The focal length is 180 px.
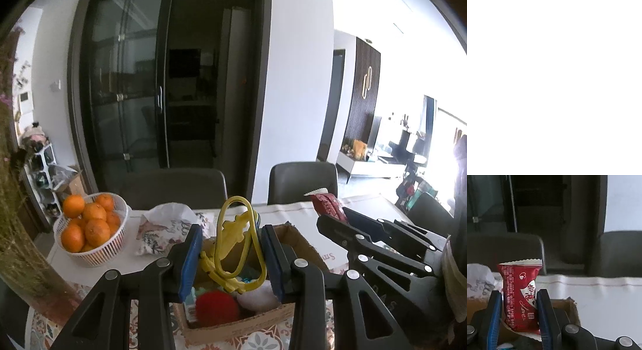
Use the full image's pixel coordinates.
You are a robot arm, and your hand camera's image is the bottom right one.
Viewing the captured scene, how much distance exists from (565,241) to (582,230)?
201mm

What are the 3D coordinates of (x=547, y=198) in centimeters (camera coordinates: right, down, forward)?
(-9.7, -111.5, 299.1)

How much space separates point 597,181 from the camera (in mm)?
1215

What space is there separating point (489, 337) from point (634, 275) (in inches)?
24.65

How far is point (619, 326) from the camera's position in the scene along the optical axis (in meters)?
0.421

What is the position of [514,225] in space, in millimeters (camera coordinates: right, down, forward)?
(-338, -317, 1488)

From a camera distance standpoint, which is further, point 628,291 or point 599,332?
point 628,291

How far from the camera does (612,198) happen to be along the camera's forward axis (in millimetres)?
1213

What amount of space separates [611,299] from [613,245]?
0.196 m

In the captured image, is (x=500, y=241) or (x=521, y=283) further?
(x=500, y=241)

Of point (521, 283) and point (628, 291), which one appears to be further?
point (628, 291)

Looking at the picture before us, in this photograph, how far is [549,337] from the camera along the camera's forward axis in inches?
3.16

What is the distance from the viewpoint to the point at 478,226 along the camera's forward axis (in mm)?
1524

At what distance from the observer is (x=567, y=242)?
1722 mm

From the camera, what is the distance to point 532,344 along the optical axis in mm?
309

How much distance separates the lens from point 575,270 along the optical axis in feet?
5.774

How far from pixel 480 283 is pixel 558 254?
5.141 ft

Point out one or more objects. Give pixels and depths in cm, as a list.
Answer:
- red snack packet (520, 298): 11.2 cm
